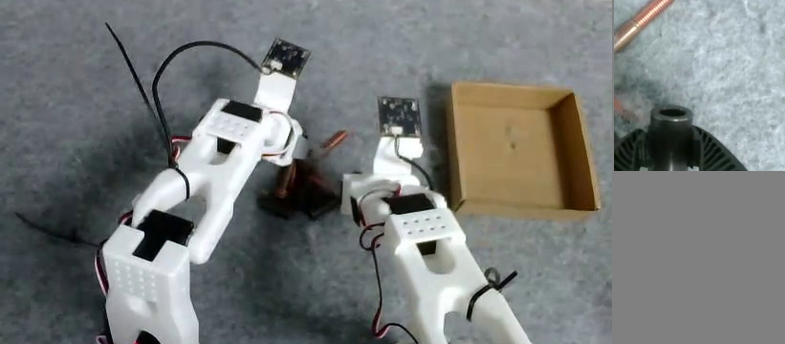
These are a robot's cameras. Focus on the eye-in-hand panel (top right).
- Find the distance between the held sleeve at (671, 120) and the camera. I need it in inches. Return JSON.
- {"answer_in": 4.4}
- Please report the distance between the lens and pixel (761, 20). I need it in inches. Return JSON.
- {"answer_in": 6.2}
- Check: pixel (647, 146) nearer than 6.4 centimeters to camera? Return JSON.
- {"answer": false}
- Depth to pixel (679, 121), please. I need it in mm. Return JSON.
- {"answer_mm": 112}
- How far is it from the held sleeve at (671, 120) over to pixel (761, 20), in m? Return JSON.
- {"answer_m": 0.087}
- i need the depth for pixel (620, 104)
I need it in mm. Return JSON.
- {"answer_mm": 153}
